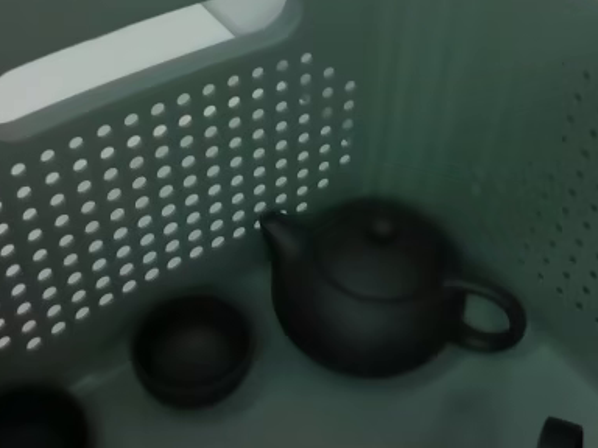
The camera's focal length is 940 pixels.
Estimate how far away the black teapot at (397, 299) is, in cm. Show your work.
Physical size: about 7.4 cm
Endpoints: (381, 200), (409, 369)
Size in pixels = sqrt((409 - 381)^2 + (369 - 200)^2) = 171 px
Distance from the camera = focal length * physical size / size in pixels = 940 * 7.4 / 171 = 40.7 cm
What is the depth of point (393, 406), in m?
0.386
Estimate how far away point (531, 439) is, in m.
0.381
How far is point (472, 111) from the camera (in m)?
0.383
